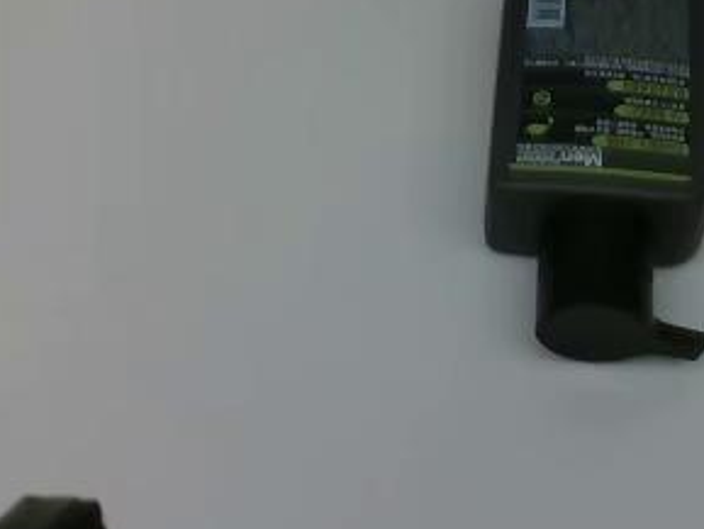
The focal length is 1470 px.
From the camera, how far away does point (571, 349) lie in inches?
15.80

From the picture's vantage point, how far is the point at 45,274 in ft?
1.41

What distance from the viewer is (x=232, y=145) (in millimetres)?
452

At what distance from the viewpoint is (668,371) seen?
0.41 meters

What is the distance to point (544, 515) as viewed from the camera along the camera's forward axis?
15.21 inches

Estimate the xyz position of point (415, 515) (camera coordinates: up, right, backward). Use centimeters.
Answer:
(-6.5, 1.7, -38.8)

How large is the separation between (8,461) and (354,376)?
0.09 metres

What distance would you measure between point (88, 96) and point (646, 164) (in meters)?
0.17

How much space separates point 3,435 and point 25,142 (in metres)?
0.09

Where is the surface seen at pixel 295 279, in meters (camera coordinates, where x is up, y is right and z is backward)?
(-0.004, -0.016, -0.427)

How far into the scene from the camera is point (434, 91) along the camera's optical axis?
0.46 meters

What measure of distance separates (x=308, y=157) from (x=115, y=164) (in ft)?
0.18

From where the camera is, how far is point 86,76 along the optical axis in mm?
467

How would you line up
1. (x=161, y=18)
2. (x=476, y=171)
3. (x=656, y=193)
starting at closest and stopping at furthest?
1. (x=656, y=193)
2. (x=476, y=171)
3. (x=161, y=18)

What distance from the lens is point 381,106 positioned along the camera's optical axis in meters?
0.46

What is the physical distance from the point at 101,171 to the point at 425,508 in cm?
14.3

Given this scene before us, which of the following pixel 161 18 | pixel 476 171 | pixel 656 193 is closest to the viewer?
pixel 656 193

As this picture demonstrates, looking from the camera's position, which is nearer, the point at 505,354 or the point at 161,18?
the point at 505,354

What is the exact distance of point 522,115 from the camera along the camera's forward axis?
412mm

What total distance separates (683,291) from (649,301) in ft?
0.09

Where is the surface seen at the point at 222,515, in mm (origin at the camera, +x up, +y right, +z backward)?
(-64, -32, -391)

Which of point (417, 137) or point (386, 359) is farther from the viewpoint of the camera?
point (417, 137)

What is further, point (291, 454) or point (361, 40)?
point (361, 40)
